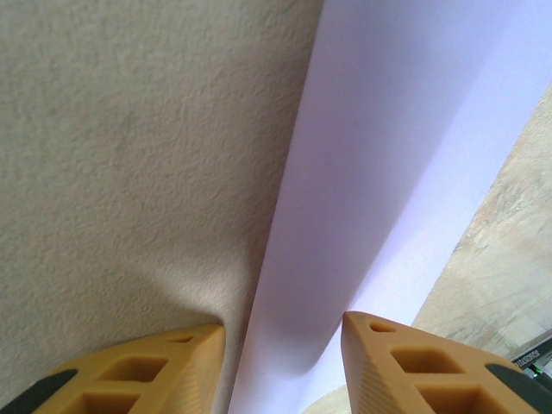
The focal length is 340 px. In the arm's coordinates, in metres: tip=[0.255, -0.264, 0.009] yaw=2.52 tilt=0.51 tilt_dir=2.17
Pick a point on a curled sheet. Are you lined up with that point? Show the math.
Curled sheet: pixel (423, 92)
Spot straight below the gripper: (275, 327)
Error right in the image ≈ 0.034 m
Error up in the image ≈ 0.060 m
Image right, in the arm's axes = (cos(yaw), sin(yaw)) = (cos(2.52), sin(2.52)) = (-0.813, 0.582)
Image up, in the arm's axes = (-sin(yaw), cos(yaw)) = (-0.582, -0.813)
Move = error right × image right + error up × image up = 0.034 × (-0.813, 0.582) + 0.060 × (-0.582, -0.813) = (-0.063, -0.029) m
New position = tip + move = (0.255, -0.264) + (-0.063, -0.029) = (0.192, -0.293) m
Distance to move = √((-0.063)² + (-0.029)²) = 0.069 m
Lined up (within 0.02 m)? 0.069 ≥ 0.02, so no
